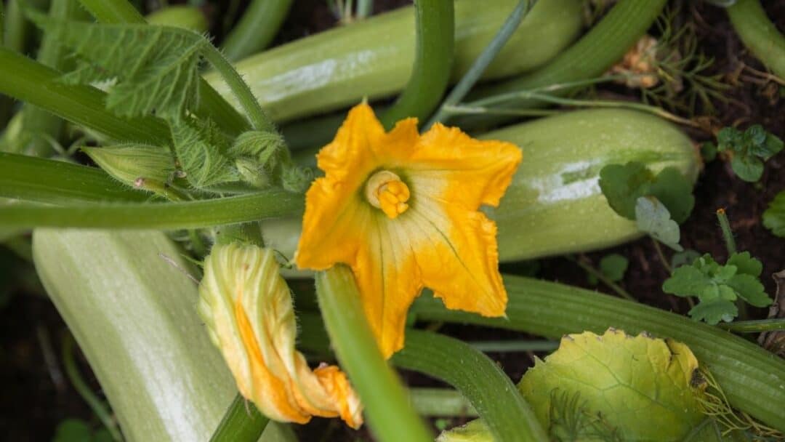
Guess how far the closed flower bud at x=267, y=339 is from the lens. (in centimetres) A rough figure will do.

57 centimetres

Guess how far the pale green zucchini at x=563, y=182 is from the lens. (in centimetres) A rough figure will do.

75 centimetres

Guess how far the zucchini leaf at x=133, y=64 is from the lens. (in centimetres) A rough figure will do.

57 centimetres

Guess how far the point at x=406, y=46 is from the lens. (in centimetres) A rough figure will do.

78 centimetres

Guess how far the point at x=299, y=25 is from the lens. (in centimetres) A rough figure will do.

90 centimetres

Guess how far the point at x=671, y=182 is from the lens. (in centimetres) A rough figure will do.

73 centimetres

